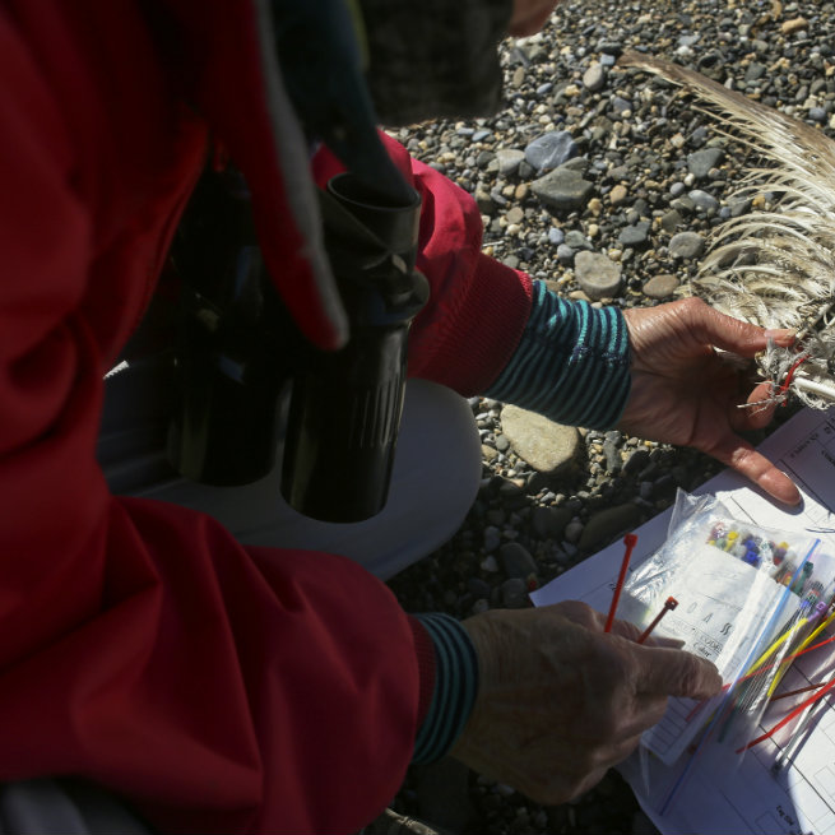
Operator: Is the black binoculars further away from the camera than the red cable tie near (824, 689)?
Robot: No
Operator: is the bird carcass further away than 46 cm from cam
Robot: Yes
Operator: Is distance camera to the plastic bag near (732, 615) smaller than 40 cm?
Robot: No
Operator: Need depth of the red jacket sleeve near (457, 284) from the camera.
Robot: In this image, the depth of the red jacket sleeve near (457, 284) is roughly 62 cm.
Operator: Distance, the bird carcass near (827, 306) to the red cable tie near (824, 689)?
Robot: The red cable tie near (824, 689) lies at a distance from the bird carcass near (827, 306) of about 21 cm.
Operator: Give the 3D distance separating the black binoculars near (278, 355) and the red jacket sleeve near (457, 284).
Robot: The black binoculars near (278, 355) and the red jacket sleeve near (457, 284) sit about 13 cm from each other.
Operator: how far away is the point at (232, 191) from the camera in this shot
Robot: Looking through the camera, the point at (232, 191) is about 47 cm away.
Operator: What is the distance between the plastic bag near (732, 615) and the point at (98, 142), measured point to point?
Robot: From the plastic bag near (732, 615) to the point at (98, 142) it is 40 cm.
